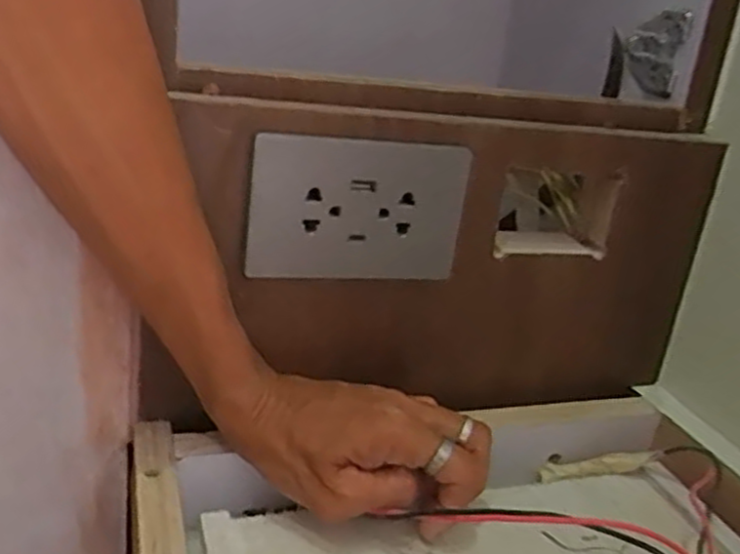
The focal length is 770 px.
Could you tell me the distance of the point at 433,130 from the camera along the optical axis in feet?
1.371

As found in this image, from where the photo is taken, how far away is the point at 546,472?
1.633ft

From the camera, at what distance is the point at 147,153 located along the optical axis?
1.028 feet

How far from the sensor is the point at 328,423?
380 millimetres

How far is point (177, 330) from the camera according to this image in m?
0.358

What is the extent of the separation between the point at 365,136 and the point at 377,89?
3.9cm

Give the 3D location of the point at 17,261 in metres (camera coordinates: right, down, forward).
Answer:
(-0.171, -0.007, 0.371)

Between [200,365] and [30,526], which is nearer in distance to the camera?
[200,365]

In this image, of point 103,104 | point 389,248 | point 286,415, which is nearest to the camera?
point 103,104

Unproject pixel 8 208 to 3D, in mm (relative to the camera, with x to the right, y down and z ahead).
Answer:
(-170, -32, 361)

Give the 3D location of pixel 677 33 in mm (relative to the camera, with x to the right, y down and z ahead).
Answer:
(211, -167, 525)

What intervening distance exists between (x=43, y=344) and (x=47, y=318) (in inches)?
0.58

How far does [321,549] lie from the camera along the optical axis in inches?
15.53

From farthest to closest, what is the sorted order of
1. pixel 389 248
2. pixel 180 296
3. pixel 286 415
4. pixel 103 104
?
pixel 389 248 → pixel 286 415 → pixel 180 296 → pixel 103 104

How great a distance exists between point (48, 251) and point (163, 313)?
0.071 metres

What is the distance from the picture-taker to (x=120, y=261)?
336 millimetres

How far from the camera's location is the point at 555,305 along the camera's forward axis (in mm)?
508

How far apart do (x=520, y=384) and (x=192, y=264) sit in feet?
0.859

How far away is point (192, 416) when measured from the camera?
0.425 metres

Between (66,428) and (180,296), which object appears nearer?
(180,296)

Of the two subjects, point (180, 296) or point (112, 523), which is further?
point (112, 523)

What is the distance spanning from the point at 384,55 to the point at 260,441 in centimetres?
62.4

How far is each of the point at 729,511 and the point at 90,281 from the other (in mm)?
379
